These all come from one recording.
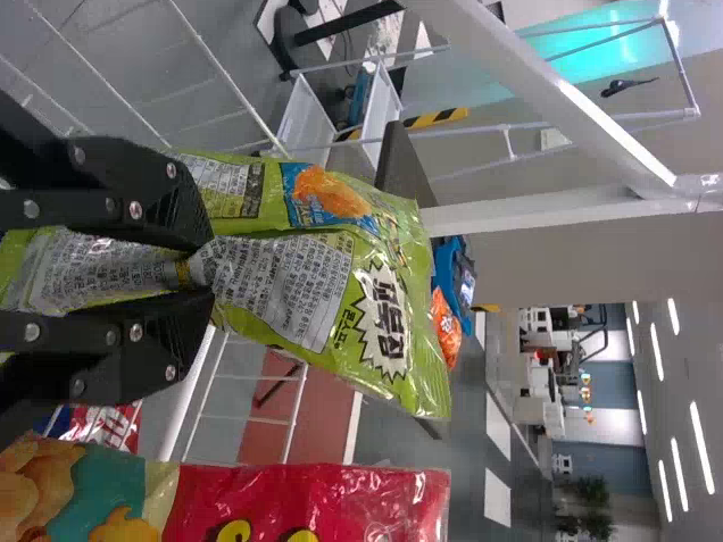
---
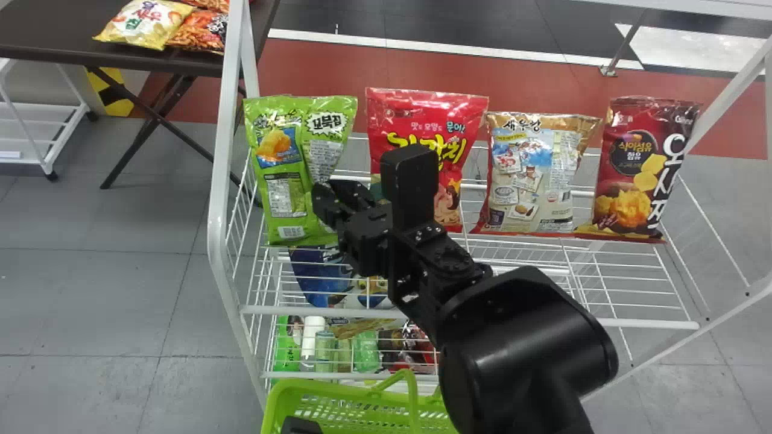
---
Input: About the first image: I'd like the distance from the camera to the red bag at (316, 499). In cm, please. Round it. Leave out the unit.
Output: 19
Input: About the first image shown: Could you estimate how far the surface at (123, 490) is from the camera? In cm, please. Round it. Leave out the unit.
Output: 18
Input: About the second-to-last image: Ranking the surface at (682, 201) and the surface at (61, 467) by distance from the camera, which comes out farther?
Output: surface at (682, 201)
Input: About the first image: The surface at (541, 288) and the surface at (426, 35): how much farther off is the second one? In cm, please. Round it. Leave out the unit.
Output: 249
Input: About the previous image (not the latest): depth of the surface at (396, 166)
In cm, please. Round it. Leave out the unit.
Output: 130
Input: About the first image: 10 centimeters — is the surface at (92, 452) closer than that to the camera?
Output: No.
